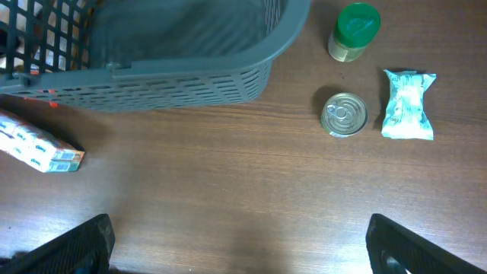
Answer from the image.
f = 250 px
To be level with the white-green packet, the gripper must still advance 33.2 centimeters.
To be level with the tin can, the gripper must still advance 33.6 centimeters.
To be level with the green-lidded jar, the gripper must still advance 35.6 centimeters.
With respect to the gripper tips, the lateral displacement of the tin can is 17.9 centimeters to the right.
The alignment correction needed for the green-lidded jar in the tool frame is 17.9 centimeters to the right and 6.2 centimeters up.
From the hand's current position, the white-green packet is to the right.
